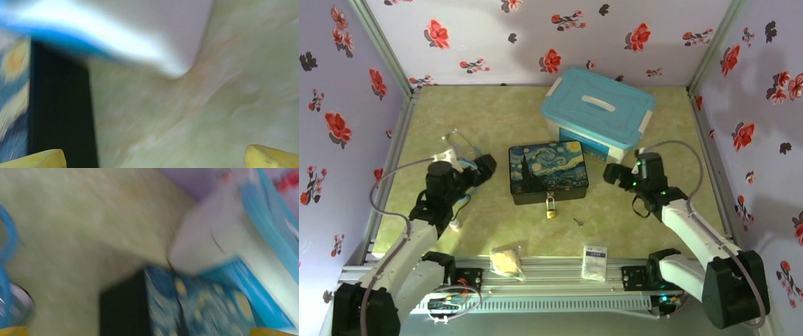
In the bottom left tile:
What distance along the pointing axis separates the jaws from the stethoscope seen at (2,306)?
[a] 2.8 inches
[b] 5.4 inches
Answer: [a] 2.8 inches
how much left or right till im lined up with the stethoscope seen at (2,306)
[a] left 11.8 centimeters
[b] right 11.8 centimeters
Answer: [a] left 11.8 centimeters
